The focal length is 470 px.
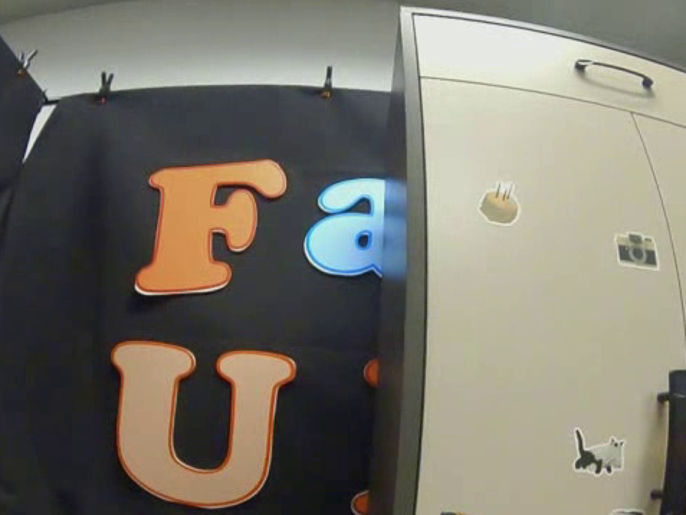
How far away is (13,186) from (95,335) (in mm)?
429

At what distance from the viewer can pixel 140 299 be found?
78.6 cm

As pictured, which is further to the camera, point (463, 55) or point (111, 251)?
point (111, 251)

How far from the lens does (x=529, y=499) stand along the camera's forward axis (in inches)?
11.46

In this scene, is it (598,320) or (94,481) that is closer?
(598,320)

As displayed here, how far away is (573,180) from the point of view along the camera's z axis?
414 millimetres

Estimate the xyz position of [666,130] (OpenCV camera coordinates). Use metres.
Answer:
(0.405, -0.196, 0.455)

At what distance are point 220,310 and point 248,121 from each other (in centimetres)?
51.0

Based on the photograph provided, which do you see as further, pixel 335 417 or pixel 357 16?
pixel 357 16

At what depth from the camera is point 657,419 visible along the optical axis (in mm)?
311

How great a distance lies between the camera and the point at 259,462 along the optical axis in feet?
2.228

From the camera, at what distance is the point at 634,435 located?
0.307 m

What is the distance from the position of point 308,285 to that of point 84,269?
0.445 meters

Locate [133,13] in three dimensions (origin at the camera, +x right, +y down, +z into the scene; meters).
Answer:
(-1.038, -1.468, 1.877)

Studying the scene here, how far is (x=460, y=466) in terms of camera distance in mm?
304

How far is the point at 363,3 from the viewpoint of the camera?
6.549 ft

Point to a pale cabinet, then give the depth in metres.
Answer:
[555,366], 0.335 metres

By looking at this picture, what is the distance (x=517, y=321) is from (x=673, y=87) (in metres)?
0.510
